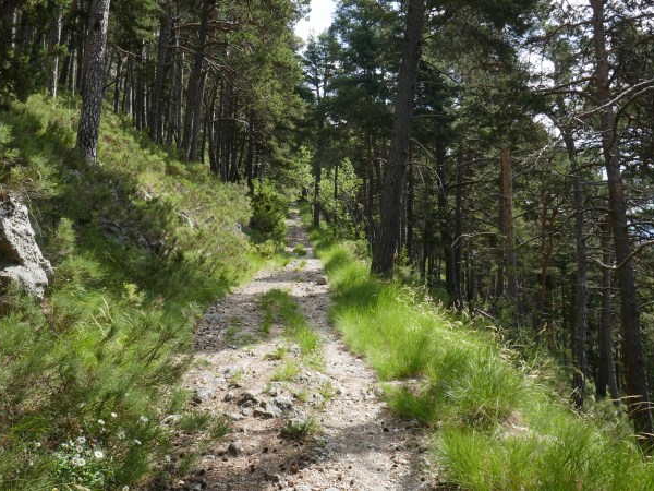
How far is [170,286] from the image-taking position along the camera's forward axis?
7.99 m

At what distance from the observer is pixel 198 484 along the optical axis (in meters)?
3.19

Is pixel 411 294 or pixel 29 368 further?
pixel 411 294

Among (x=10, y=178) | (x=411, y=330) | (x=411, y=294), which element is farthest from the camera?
(x=411, y=294)

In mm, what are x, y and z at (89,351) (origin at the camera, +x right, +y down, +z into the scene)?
(-2156, 966, 3966)

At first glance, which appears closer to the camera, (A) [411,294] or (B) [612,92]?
(A) [411,294]

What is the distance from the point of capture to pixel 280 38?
1657 cm

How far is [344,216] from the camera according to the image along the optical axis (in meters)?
28.4

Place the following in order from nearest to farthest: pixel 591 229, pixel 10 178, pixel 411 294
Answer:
1. pixel 10 178
2. pixel 411 294
3. pixel 591 229

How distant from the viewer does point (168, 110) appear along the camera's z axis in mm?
24309

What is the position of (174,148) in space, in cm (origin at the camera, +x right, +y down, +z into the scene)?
(-631, -399, 1828)

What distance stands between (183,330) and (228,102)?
25.4m

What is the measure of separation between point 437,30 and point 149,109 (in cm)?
2290

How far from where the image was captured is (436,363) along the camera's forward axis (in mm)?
5204

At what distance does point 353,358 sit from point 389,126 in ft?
48.9

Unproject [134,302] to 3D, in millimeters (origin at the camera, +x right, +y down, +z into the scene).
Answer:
(-2649, 788, 6036)

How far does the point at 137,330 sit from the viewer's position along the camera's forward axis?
4483 mm

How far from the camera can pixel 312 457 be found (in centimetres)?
374

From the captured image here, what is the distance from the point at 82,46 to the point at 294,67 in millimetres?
11913

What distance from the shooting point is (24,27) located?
23.6ft

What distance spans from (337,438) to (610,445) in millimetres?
2128

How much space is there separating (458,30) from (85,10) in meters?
10.6

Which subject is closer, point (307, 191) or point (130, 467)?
point (130, 467)
